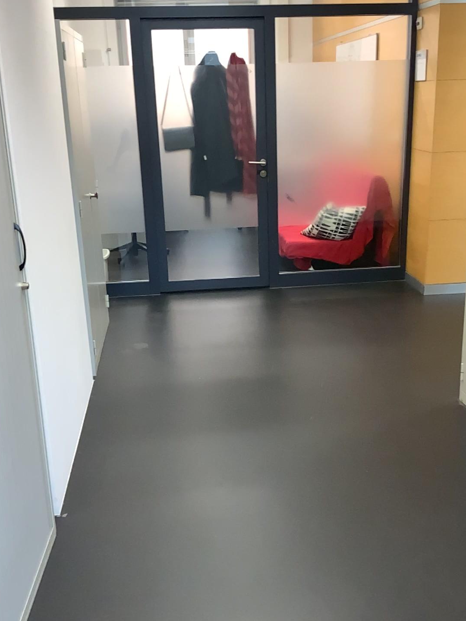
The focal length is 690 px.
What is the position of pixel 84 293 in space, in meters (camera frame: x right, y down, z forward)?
(-0.79, -0.09, 3.71)

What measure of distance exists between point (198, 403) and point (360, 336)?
1.35m

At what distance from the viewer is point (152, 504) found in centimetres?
271

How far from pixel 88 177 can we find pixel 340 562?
2.67 metres

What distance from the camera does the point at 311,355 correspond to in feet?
13.6

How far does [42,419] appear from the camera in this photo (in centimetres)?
259

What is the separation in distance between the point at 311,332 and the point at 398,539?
7.21ft

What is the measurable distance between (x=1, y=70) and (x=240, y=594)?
1.80 m

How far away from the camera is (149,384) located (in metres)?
3.82

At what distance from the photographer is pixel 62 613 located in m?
2.15

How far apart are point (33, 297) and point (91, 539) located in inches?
35.6

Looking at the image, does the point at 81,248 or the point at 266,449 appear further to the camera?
the point at 81,248

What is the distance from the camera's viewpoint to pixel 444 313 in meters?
4.73

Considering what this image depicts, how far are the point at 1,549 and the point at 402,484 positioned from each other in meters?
1.56

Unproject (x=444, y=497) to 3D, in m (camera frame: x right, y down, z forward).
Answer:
(0.82, 0.72, 2.65)

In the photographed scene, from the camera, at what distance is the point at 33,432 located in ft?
7.29

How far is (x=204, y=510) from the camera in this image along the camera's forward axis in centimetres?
266

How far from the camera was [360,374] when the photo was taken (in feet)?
12.6

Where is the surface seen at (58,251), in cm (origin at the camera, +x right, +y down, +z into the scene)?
(-77, -26, 308)
